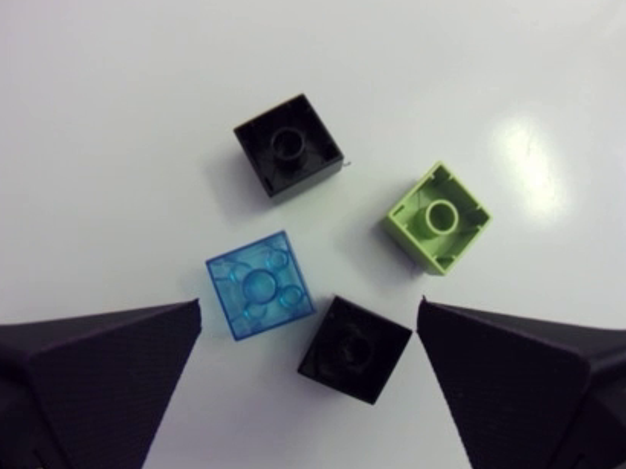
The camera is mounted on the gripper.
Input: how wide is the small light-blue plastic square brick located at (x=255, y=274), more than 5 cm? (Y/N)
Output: N
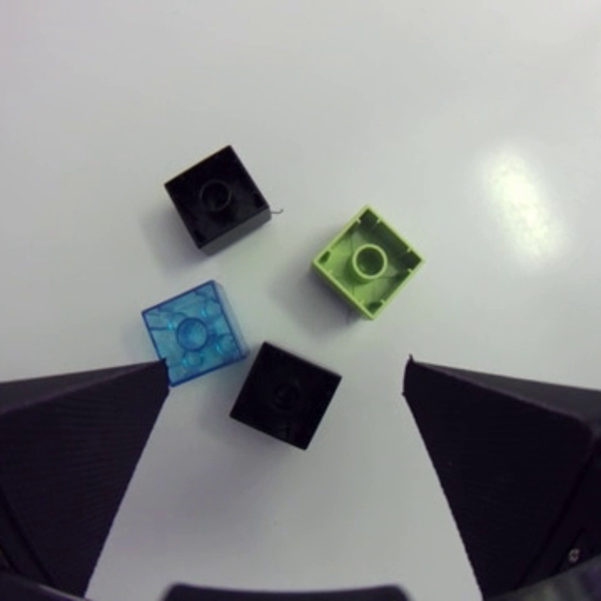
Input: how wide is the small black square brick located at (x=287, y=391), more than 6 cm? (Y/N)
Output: N
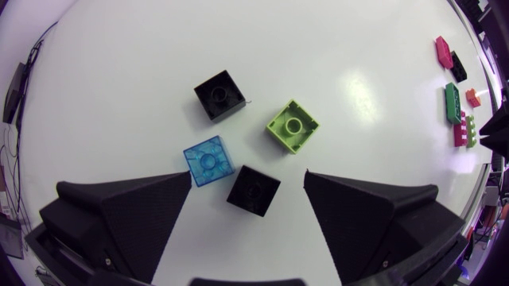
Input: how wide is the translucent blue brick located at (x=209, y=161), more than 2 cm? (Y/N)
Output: Y
